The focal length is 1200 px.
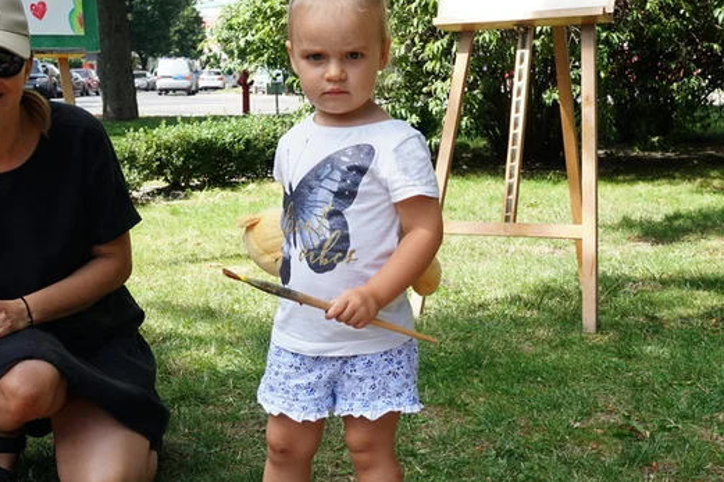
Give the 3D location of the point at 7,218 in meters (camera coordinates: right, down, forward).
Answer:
(-0.82, -0.05, 2.75)

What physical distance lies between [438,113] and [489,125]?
0.86 m

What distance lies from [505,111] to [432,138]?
2.11ft

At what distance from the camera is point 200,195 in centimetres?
864

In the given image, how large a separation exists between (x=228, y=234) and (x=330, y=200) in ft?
14.8

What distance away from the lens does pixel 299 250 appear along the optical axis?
2306mm

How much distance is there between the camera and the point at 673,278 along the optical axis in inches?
209

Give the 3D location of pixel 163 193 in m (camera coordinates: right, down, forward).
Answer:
(-1.44, -0.34, 8.69)

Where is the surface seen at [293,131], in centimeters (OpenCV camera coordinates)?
(-14, -22, 241)

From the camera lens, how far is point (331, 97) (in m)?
2.26

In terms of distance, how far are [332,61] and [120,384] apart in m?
1.02

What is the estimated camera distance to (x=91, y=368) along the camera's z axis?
9.08 feet

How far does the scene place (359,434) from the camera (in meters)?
2.25

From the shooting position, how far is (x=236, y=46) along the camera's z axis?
400 inches

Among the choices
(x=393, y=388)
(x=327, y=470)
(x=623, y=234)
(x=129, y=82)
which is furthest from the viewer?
(x=129, y=82)

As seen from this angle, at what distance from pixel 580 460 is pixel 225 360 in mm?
1433

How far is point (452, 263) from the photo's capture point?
5710mm

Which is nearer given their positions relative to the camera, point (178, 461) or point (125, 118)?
point (178, 461)

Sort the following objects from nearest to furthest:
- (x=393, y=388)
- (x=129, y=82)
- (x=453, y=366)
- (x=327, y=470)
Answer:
1. (x=393, y=388)
2. (x=327, y=470)
3. (x=453, y=366)
4. (x=129, y=82)

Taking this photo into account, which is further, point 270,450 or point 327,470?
point 327,470

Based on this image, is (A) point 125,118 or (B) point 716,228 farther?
(A) point 125,118

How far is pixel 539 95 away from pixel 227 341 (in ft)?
17.7

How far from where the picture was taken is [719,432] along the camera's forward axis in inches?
129
